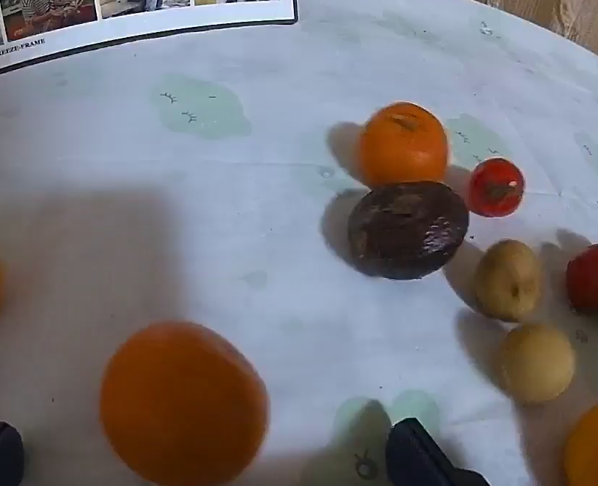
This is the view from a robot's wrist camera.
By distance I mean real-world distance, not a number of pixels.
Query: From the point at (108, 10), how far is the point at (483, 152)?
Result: Roughly 24.8 cm.
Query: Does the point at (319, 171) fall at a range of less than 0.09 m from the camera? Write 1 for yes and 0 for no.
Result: 0
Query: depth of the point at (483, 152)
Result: 23.0 cm, roughly.
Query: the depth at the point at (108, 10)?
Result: The camera is 25.4 cm from the point at (108, 10).
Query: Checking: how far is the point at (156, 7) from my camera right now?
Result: It's 26.9 cm away.
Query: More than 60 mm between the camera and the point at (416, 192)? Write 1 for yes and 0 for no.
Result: 1
